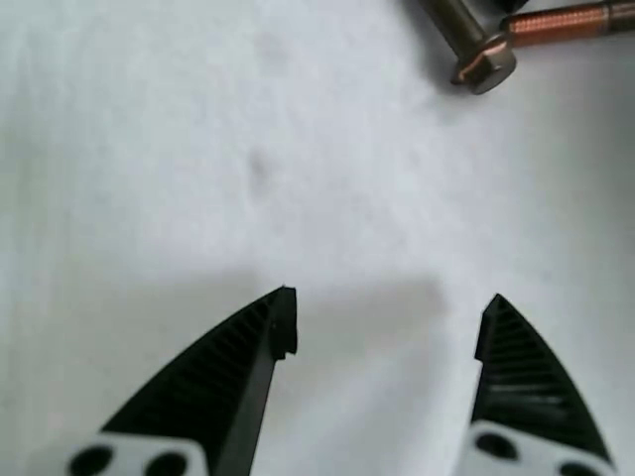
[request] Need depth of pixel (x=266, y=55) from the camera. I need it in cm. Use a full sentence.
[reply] The camera is separated from pixel (x=266, y=55) by 16.2 centimetres.
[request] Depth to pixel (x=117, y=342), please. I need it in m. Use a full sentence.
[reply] The distance between the lens and pixel (x=117, y=342) is 0.155 metres.
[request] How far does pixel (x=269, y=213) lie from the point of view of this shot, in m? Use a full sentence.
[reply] Looking through the camera, pixel (x=269, y=213) is about 0.156 metres away.
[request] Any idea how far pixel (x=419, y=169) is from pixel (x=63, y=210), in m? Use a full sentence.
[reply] Measured in 3D, the distance from pixel (x=419, y=169) to pixel (x=63, y=210) is 0.127 metres.
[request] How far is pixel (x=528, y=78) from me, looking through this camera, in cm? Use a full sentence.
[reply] From where the picture was taken, pixel (x=528, y=78) is about 15.5 centimetres away.
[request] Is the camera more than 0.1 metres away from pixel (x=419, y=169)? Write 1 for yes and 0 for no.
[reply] 1
